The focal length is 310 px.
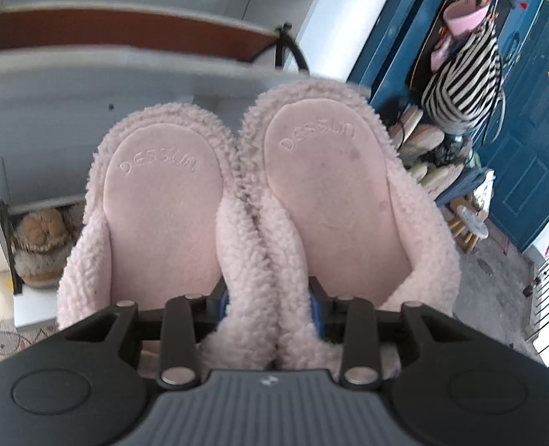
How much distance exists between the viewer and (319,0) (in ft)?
1.392

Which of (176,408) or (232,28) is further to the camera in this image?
(232,28)

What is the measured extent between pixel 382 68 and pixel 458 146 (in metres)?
0.422

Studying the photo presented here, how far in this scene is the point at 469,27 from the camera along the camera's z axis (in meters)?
0.565

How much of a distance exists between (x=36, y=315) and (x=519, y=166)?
2.837 meters

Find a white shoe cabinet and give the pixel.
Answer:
[108, 74]

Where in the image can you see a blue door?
[539, 141]

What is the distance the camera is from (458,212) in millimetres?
1599

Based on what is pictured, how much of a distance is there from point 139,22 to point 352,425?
0.436 meters

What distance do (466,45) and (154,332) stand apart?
897mm

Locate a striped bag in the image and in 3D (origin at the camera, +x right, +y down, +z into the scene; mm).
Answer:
(465, 78), at (491, -365, 623)

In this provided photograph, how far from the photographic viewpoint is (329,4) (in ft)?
1.463

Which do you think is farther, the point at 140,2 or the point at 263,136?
the point at 140,2

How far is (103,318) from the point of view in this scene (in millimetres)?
83

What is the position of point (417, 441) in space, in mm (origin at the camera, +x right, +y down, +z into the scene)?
(26, 40, 42)

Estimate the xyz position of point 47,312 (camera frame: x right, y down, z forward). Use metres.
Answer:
(-0.304, 0.124, 0.324)

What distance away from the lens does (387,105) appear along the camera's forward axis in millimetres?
747

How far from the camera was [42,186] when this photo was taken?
0.479 m

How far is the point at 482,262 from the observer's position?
161.6 centimetres

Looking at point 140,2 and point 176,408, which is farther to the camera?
point 140,2
